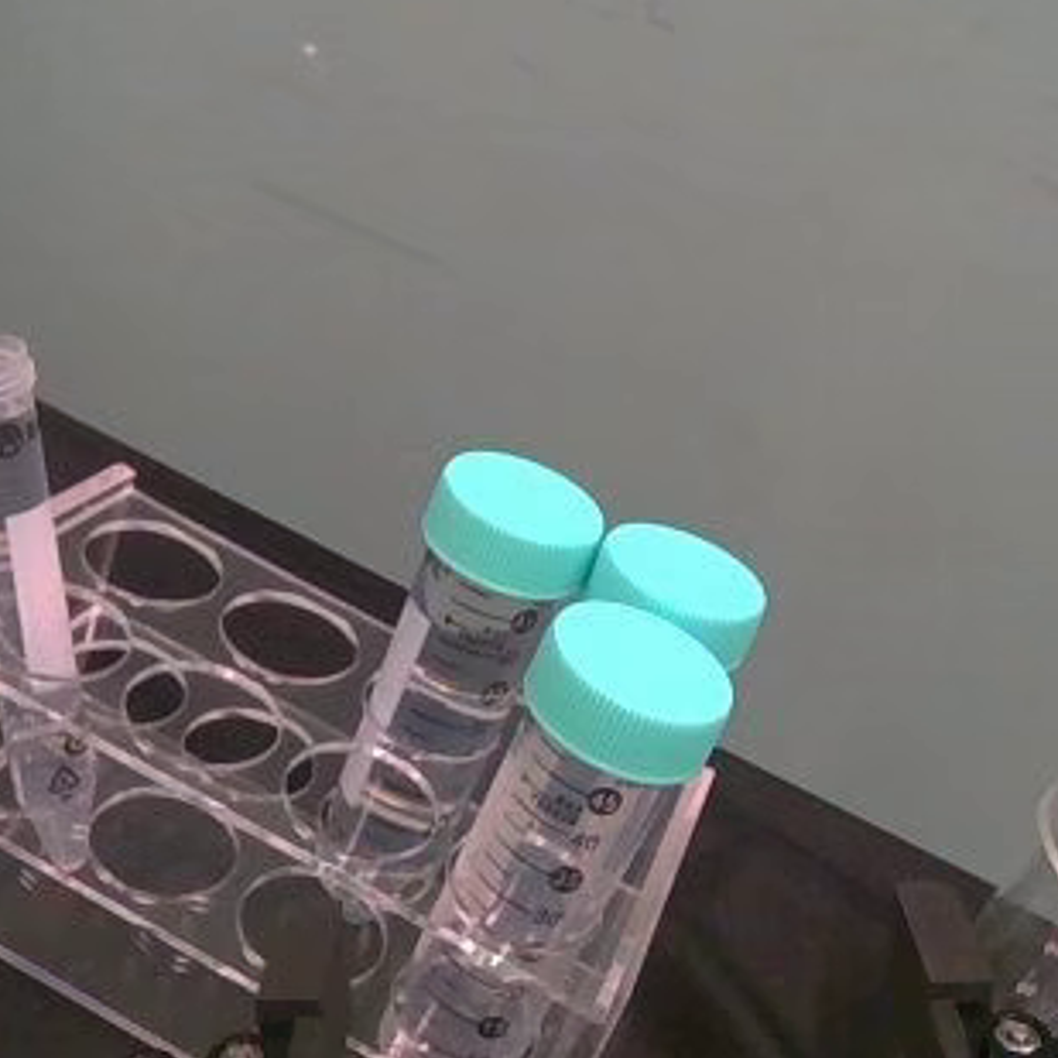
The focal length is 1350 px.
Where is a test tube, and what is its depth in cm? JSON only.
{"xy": [508, 529], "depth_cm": 25.0}
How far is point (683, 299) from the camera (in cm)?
76.5
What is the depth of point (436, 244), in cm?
79.7
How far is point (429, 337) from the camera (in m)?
0.819
